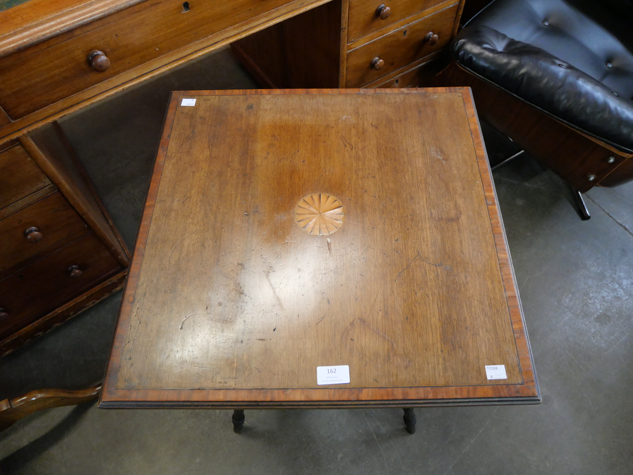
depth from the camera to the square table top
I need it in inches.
around 32.7 inches
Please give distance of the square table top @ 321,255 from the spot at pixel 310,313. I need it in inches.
around 3.7 inches
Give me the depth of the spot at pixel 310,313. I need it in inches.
around 30.7 inches
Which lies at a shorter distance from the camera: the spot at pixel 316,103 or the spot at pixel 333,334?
the spot at pixel 333,334
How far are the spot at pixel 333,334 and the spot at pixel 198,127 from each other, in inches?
around 16.7 inches
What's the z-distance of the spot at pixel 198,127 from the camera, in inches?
around 37.3 inches
